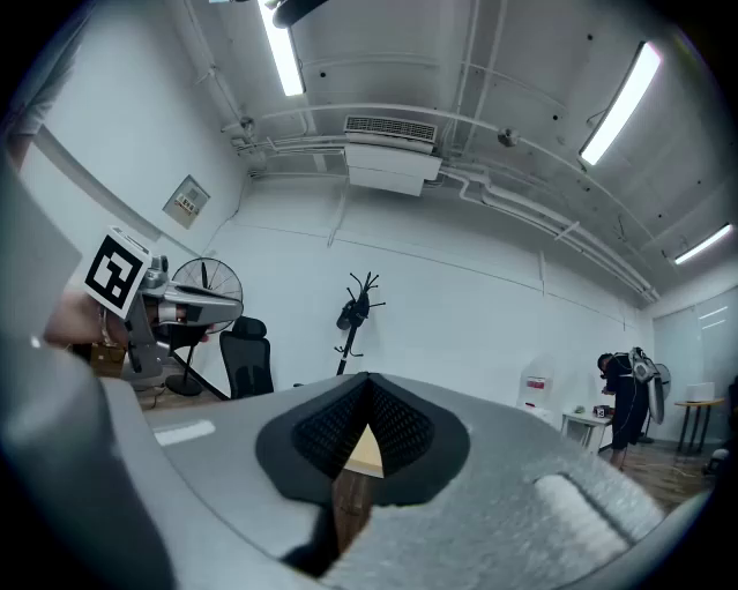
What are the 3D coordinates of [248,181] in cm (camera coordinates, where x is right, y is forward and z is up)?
(-189.7, 212.7, 176.8)

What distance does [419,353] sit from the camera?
1.473 m

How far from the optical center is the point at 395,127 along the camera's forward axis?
1.180 meters

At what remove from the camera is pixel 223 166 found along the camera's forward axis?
162.7 cm

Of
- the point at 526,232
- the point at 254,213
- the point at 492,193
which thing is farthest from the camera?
the point at 254,213

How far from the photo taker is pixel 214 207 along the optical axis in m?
1.748

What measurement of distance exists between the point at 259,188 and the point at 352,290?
2333mm

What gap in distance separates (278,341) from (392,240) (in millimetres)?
1550

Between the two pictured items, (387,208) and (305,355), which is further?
(387,208)

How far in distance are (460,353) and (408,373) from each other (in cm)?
50.8

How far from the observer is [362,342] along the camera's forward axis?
60.34 inches

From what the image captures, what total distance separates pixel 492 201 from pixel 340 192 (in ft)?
5.936

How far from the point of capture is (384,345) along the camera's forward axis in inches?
59.58

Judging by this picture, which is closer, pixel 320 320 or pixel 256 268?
pixel 320 320

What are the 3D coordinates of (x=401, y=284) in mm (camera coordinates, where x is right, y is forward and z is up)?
(313, 1671, 100)

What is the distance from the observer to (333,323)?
5.217 ft

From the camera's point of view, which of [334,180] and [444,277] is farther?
[334,180]

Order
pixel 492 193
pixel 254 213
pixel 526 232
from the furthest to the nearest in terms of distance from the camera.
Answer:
1. pixel 254 213
2. pixel 526 232
3. pixel 492 193

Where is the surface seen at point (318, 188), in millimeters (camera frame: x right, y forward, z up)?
(-703, 2127, 1461)

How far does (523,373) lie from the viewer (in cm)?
130.8

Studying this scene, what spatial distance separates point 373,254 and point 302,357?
1.229m

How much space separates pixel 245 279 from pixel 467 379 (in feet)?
8.270

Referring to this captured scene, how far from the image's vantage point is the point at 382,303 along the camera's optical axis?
159.7 cm
